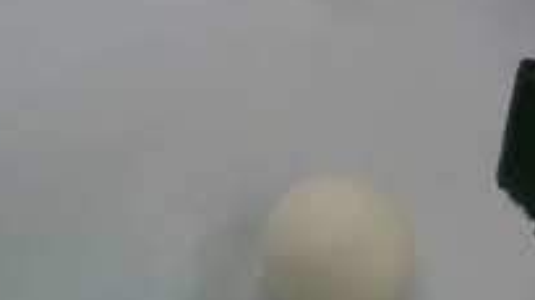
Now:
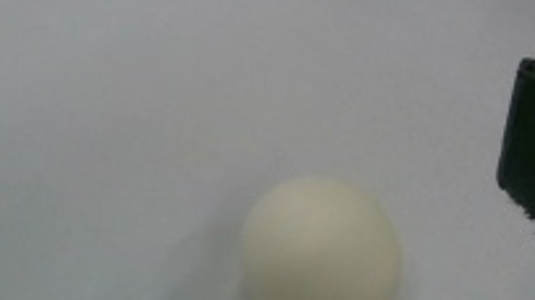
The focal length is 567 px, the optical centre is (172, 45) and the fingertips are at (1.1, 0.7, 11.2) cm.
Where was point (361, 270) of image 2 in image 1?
[379, 264]
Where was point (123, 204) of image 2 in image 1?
[142, 205]
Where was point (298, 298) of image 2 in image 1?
[319, 292]
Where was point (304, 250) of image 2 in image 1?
[324, 246]
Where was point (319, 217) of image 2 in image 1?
[338, 217]
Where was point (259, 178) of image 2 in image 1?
[275, 180]
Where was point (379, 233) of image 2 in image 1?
[396, 232]
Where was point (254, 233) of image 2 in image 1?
[274, 231]
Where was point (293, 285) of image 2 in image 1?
[314, 279]
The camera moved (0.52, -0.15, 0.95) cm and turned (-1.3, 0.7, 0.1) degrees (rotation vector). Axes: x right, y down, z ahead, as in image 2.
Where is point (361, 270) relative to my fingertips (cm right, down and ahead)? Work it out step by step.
In image 1: (379, 264)
Lens distortion: small
With the camera's turn undone = (379, 264) rotated by (1.3, -0.7, -0.1) degrees = (370, 248)
Shift in y = 248 - 270 = -22 px
Pixels from centre = 248 - 45 = 203 px
Depth = (focal length * move down - pixels from centre * move ahead) / shift = (567 * (-0.15) - 203 * 0.95) / (-22) = (-85.05 - 192.85) / (-22) = -277.9 / (-22) = 12.6 cm
Right of the camera = (x - centre x) * depth / focal length = (361 - 172) * 12.6 / 567 = 4.2 cm
Down from the camera = (y - centre y) * depth / focal length = (270 - 45) * 12.6 / 567 = 5.0 cm
Offset = (right, down, depth) - fingertips = (4.2, 5.0, 12.6) - (1.1, 0.7, 11.2) = (3.1, 4.3, 1.4) cm
Between the fingers? no
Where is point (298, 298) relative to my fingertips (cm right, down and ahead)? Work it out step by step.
In image 1: (319, 292)
Lens distortion: small
With the camera's turn undone = (319, 292) rotated by (1.3, -0.7, -0.1) degrees = (311, 276)
Shift in y = 276 - 298 = -22 px
Pixels from centre = 276 - 45 = 231 px
Depth = (focal length * move down - pixels from centre * move ahead) / shift = (567 * (-0.15) - 231 * 0.95) / (-22) = (-85.05 - 219.45) / (-22) = -304.5 / (-22) = 13.8 cm
Right of the camera = (x - centre x) * depth / focal length = (298 - 172) * 13.8 / 567 = 3.1 cm
Down from the camera = (y - centre y) * depth / focal length = (298 - 45) * 13.8 / 567 = 6.2 cm
Offset = (right, down, depth) - fingertips = (3.1, 6.2, 13.8) - (1.1, 0.7, 11.2) = (2.0, 5.5, 2.6) cm
Between the fingers? no
